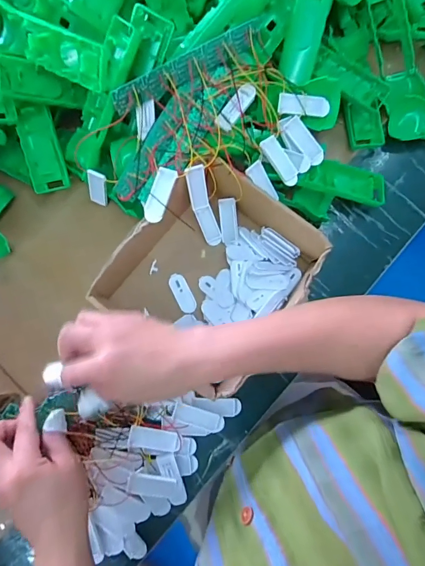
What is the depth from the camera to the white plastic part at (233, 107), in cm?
40.4
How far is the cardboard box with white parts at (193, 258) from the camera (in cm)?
40.8
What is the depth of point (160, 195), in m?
0.381
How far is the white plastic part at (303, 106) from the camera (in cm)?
41.0
